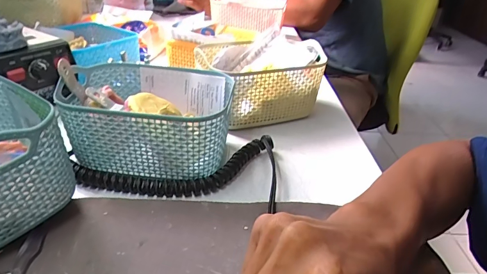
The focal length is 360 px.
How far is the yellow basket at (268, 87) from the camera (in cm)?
50.6
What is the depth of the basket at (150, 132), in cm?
38.6
